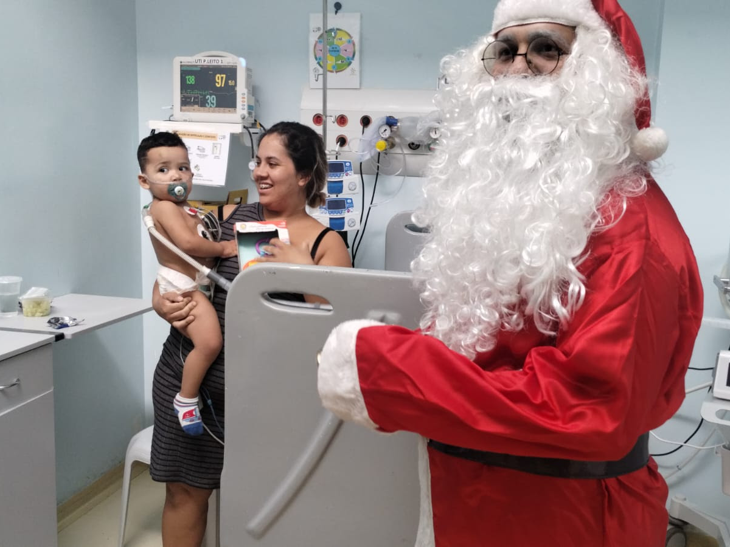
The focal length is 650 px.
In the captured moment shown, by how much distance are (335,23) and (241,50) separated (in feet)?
1.54

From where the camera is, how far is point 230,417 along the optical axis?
1.40 m

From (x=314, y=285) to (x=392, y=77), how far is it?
1.88 metres

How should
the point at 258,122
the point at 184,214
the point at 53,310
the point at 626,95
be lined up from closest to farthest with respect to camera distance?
the point at 626,95 → the point at 184,214 → the point at 53,310 → the point at 258,122

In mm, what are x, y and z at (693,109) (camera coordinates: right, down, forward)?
(1249, -624, 2419)

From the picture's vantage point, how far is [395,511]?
134cm

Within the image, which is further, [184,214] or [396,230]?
[396,230]

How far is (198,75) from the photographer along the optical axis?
111 inches

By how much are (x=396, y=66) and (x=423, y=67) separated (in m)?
0.12

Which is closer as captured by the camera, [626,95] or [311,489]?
[626,95]

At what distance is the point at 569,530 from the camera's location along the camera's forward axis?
106 cm

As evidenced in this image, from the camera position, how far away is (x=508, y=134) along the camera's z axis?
3.60ft

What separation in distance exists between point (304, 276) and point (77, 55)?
2.05m

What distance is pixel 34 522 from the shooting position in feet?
6.87

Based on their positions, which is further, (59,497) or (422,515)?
(59,497)

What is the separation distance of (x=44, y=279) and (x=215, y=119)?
0.94m

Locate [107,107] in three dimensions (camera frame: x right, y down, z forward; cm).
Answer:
(-114, -74, 297)

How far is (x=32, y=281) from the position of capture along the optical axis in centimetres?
260

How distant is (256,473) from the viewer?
1408 mm

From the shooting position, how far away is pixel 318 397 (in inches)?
52.2

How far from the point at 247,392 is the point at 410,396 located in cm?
55

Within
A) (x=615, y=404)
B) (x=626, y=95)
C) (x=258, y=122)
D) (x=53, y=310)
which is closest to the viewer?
(x=615, y=404)

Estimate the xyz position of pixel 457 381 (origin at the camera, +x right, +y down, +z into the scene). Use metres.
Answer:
(0.13, 0.15, 0.91)
